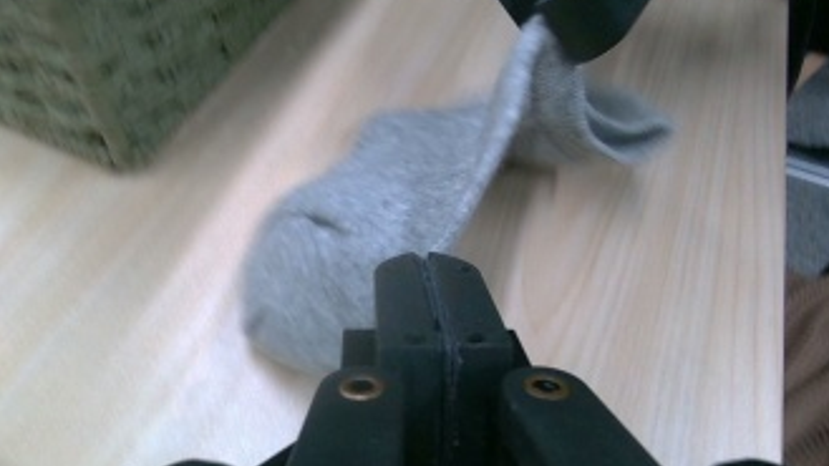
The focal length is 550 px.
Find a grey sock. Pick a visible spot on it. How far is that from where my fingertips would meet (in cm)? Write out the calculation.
Where the fingertips would meet: pixel (421, 296), depth ≈ 11.2 cm
Grey sock: pixel (386, 207), depth ≈ 15.9 cm
Forward = object depth − fingertip depth = 15.9 − 11.2 = 4.7 cm
Right of the fingertips ≈ -0.5 cm
Down from the fingertips ≈ -2.3 cm
Total distance = √(forward² + right² + down²) = √(4.7² + (-0.5)² + (-2.3)²) = 5.3 cm
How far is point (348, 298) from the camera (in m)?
0.13
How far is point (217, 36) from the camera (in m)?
0.18
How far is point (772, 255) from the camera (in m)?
0.18
